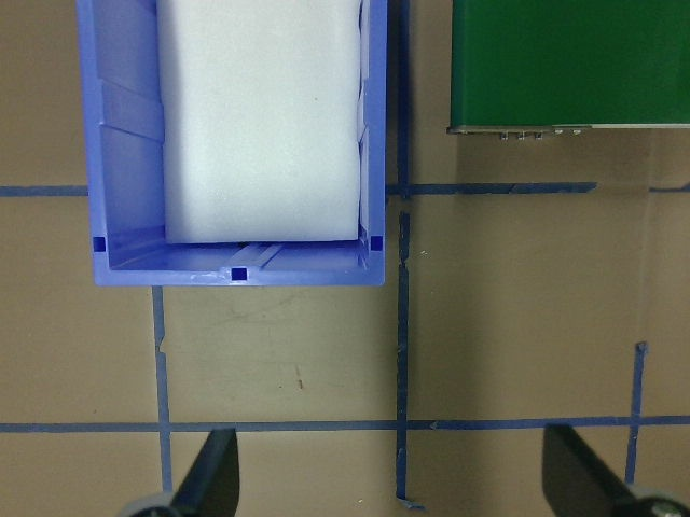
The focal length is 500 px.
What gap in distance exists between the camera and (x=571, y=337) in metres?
0.491

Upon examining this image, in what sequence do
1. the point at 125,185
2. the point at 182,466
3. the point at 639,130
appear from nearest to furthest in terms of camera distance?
1. the point at 125,185
2. the point at 639,130
3. the point at 182,466

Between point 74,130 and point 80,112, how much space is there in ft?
0.058

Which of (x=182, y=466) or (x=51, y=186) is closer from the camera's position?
(x=51, y=186)

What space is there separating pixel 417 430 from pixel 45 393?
14.75 inches

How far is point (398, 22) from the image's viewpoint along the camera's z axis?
0.448m

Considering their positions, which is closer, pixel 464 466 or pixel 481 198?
pixel 481 198

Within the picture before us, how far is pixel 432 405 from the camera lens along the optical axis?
501 mm

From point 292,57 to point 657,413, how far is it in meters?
0.492

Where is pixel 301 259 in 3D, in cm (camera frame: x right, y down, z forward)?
(-3.8, 0.0, 39.5)

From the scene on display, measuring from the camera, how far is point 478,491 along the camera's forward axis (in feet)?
1.688

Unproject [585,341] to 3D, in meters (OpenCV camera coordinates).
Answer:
(0.234, 0.082, 0.492)

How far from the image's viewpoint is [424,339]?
49.1 cm

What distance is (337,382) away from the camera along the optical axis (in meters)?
0.497

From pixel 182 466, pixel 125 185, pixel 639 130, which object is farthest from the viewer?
pixel 182 466

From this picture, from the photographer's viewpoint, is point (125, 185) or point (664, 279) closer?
point (125, 185)

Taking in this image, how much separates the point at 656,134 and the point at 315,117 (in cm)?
31.7

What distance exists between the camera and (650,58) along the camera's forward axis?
0.387m

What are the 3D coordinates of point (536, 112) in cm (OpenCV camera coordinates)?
(14.7, -11.5, 39.1)

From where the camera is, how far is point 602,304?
0.487 m

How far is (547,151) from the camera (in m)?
0.465

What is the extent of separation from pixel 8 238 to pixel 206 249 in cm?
20.4

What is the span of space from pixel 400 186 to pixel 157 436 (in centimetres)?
34.8
